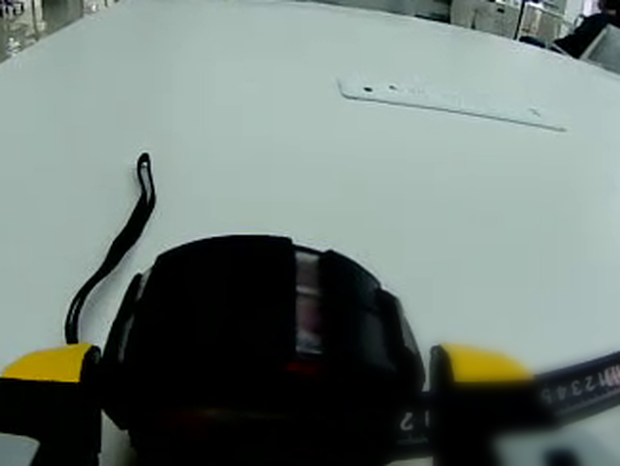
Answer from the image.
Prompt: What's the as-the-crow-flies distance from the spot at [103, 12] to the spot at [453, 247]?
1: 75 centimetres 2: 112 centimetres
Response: 1: 75 centimetres

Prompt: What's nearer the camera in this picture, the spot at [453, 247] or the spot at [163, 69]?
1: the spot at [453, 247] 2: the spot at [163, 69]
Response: 1: the spot at [453, 247]

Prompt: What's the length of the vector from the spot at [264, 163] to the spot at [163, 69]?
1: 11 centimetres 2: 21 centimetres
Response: 2: 21 centimetres

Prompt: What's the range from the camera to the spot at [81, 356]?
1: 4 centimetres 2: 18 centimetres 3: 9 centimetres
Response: 3: 9 centimetres

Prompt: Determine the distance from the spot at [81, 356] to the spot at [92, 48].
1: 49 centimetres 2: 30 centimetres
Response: 1: 49 centimetres

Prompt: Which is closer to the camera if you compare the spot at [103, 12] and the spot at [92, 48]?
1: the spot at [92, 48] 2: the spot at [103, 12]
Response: 1: the spot at [92, 48]

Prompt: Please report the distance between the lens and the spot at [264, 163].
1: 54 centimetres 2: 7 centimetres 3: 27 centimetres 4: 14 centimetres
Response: 3: 27 centimetres

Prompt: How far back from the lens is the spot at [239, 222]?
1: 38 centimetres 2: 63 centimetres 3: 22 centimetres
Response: 3: 22 centimetres

